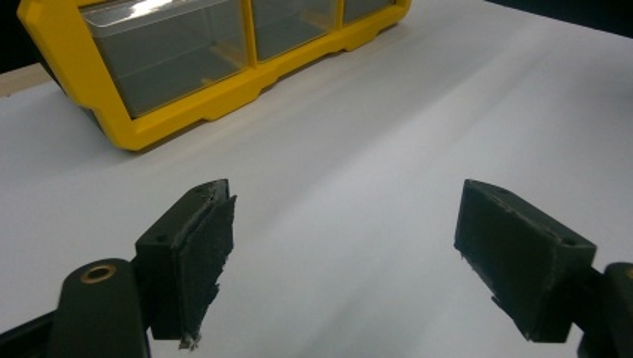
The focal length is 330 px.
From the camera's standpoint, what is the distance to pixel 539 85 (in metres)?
0.347

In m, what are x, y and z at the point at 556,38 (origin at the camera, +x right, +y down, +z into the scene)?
(0.315, -0.186, 0.423)

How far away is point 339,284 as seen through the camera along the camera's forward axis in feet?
0.636

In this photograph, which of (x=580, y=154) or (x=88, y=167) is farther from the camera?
(x=580, y=154)

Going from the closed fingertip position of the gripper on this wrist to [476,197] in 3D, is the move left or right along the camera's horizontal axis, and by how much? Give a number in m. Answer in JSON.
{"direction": "right", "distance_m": 0.036}

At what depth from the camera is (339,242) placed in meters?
0.213

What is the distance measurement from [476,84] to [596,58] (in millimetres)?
179

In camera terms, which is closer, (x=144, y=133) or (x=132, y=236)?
(x=132, y=236)

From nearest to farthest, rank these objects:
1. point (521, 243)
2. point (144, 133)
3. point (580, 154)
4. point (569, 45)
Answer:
point (521, 243)
point (144, 133)
point (580, 154)
point (569, 45)

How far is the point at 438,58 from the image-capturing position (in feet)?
1.241

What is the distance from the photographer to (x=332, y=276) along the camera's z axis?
19.7 cm

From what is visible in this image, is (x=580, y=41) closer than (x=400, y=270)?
No

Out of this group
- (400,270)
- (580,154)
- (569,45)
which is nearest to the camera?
(400,270)

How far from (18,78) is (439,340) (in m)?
0.444

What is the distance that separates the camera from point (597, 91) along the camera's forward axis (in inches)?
13.43

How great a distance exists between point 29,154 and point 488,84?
1.421 feet

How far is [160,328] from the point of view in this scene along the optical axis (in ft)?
0.214

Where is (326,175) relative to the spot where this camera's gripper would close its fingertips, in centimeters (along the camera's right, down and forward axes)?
(-0.2, -1.1, 13.9)

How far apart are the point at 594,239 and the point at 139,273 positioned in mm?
273

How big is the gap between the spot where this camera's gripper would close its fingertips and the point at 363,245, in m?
0.106

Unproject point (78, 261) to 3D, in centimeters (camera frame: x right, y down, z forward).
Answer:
(-14.7, 5.1, 19.9)

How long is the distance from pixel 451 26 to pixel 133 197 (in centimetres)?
44.0

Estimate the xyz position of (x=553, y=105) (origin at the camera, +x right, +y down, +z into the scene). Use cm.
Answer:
(23.8, -7.5, 32.4)

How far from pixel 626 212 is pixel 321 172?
0.225 metres

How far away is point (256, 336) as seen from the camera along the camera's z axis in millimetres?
173

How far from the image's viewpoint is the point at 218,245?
0.262 feet

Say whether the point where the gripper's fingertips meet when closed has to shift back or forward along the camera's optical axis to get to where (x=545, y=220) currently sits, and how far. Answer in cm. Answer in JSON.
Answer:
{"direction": "back", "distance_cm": 3.8}
